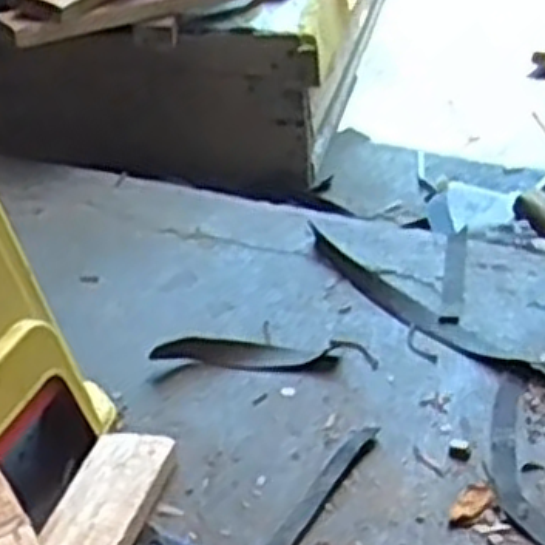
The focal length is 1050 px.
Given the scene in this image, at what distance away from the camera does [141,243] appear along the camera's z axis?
1.290 metres

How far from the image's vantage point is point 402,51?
6.942 feet

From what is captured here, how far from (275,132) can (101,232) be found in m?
0.346

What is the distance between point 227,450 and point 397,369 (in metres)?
0.196

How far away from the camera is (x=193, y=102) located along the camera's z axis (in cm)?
150.9

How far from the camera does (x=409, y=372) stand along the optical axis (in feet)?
3.480

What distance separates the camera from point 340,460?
3.165 feet

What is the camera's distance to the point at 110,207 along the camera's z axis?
134.8cm

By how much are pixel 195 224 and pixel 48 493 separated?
0.466 metres

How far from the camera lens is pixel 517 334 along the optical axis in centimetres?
108.3

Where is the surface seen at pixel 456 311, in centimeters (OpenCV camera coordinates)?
(19.9, 4.1, 112.6)

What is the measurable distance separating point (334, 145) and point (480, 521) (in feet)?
2.875

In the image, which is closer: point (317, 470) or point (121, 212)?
point (317, 470)

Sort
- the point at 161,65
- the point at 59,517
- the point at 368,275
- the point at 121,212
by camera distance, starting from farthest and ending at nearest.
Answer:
the point at 161,65, the point at 121,212, the point at 368,275, the point at 59,517

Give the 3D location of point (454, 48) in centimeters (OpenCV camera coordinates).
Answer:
(34.2, -41.6, 198.2)

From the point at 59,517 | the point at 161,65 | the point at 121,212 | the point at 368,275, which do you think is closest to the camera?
the point at 59,517

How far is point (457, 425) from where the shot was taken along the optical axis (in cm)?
98.7

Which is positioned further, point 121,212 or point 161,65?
point 161,65

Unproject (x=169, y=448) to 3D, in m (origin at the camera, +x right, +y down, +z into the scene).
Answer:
(-0.094, 0.161, 0.962)

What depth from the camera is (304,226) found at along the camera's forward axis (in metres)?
1.259

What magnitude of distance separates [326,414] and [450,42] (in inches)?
47.61

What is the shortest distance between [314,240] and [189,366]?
0.236 m

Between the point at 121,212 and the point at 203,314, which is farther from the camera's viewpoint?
the point at 121,212
